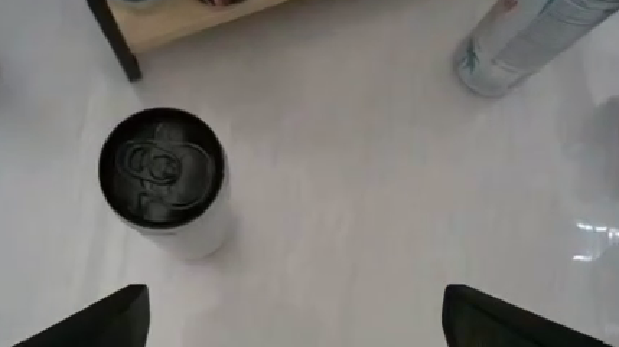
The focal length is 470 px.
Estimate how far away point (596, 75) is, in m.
0.382
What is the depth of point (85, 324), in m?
0.082
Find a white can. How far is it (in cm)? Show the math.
Location: (163, 166)
Endpoints: (137, 231), (208, 127)
Apparent span = sqrt((208 - 137)^2 + (231 - 127)^2) = 126 px
Real span: about 5.3 cm
Depth = focal length * real span / apparent span = 470 * 5.3 / 126 = 19.8 cm
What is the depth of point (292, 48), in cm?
37.9
